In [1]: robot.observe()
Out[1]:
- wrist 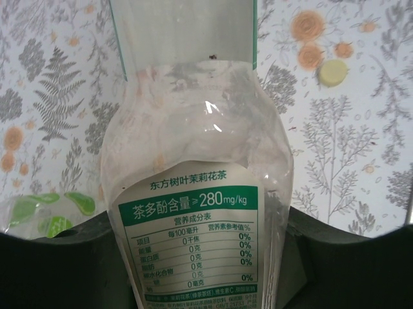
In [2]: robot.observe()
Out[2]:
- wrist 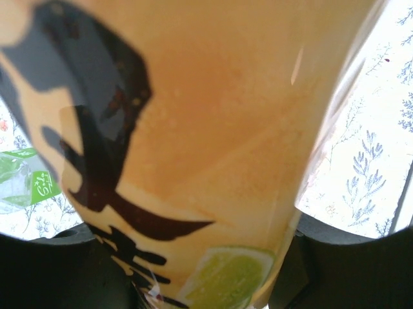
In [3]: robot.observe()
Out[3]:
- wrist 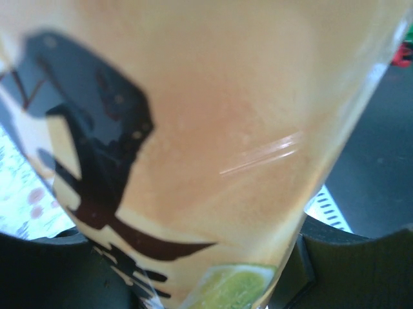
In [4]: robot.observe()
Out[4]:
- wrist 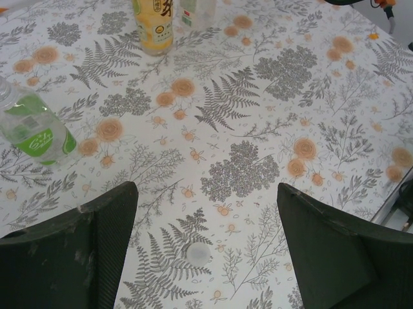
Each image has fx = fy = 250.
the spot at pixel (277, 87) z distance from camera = 47.5 centimetres
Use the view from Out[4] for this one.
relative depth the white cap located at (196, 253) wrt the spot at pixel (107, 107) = -7.3 centimetres
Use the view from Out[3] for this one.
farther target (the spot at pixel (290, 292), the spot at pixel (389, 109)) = the spot at pixel (389, 109)
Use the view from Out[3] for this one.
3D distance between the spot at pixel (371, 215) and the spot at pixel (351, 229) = 4.6 centimetres
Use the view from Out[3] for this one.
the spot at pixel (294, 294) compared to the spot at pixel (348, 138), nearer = the spot at pixel (294, 294)
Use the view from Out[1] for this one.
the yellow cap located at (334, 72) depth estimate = 29.9 centimetres
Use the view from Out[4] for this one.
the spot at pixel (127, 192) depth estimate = 13.1 centimetres
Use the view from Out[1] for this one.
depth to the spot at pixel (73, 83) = 40.1 centimetres
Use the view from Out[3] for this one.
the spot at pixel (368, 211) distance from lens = 43.8 centimetres
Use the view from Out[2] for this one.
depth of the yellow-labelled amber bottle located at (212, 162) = 5.4 centimetres
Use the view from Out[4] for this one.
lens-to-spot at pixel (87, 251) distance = 9.1 centimetres
